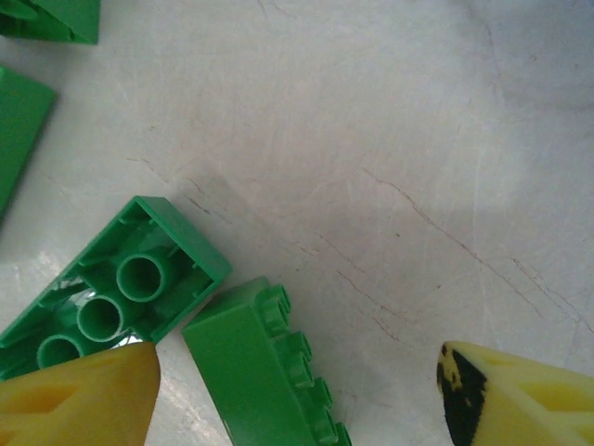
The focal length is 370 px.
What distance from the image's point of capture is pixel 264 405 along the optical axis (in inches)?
3.46

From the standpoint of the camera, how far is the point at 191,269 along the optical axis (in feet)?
0.341

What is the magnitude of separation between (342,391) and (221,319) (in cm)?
5.7

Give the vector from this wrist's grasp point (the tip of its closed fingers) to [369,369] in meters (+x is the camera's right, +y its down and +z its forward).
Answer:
(0.024, 0.012, 0.026)

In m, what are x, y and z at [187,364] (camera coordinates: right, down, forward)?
(-0.035, 0.047, 0.121)

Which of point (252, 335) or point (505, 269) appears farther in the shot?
point (505, 269)

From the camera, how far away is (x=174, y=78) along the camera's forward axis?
0.116 meters

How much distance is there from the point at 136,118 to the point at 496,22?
4.58 inches

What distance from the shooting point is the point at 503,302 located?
116 millimetres

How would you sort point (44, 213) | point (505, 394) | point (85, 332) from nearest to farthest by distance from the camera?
point (505, 394) → point (85, 332) → point (44, 213)

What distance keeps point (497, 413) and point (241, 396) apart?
0.055 meters

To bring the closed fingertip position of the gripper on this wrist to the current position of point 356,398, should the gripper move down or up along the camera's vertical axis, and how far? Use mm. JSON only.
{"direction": "down", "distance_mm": 22}

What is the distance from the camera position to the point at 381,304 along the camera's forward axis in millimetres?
118

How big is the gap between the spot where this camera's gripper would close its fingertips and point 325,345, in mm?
28

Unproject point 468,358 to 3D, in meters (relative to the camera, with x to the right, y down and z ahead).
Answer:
(0.040, 0.030, 0.082)

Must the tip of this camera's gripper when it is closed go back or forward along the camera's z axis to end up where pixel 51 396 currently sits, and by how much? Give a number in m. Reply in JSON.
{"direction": "back", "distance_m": 0.022}

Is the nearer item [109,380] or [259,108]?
[109,380]

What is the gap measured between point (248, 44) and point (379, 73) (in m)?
0.042

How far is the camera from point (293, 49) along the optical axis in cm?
11.4

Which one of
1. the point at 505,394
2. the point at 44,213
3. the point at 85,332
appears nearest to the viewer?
the point at 505,394

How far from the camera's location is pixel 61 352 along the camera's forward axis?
4.02 inches

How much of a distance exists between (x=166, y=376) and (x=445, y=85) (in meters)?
0.130

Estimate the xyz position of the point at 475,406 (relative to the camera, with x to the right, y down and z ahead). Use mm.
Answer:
(40, 40, 79)

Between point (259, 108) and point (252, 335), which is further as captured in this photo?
point (259, 108)

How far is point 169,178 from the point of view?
0.118m

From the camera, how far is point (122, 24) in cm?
11.5

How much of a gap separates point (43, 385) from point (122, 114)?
0.081 meters
